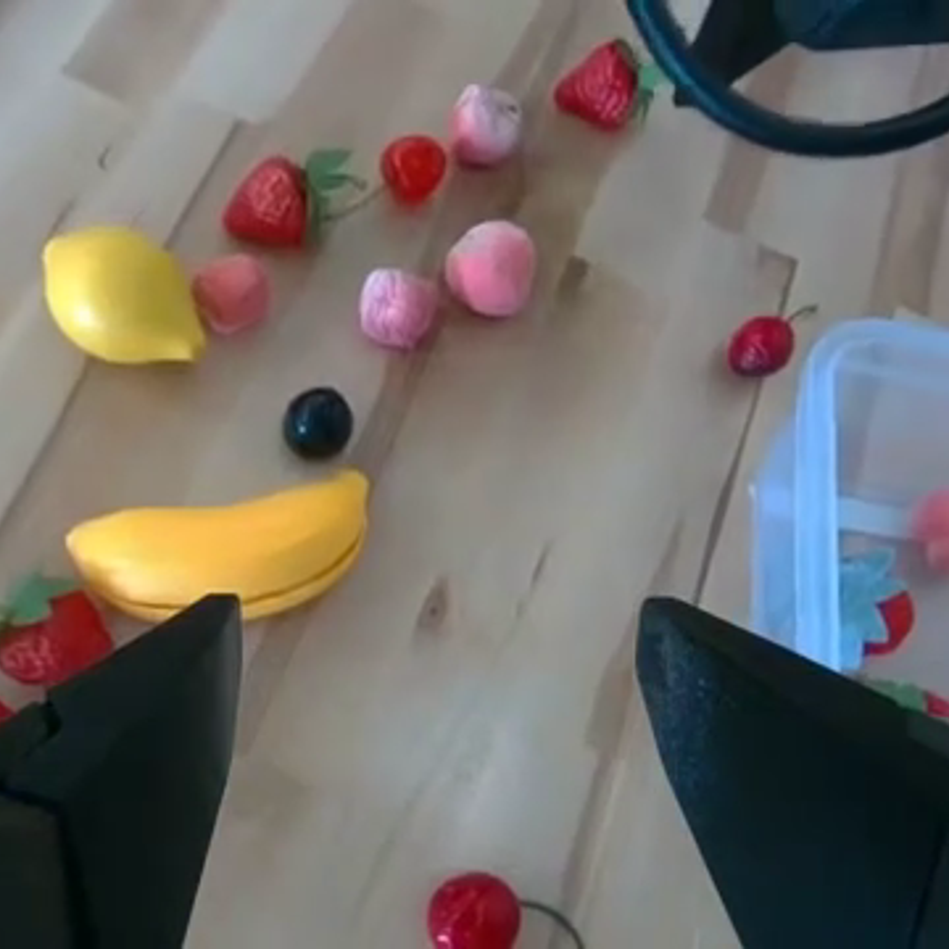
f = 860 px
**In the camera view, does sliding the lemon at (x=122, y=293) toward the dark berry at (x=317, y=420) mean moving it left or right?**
Right

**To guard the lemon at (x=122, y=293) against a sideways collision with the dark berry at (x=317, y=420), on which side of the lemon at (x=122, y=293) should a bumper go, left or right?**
Right

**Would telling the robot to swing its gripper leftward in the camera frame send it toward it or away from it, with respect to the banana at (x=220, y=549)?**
Toward it

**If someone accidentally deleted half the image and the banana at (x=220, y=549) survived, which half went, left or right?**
Right

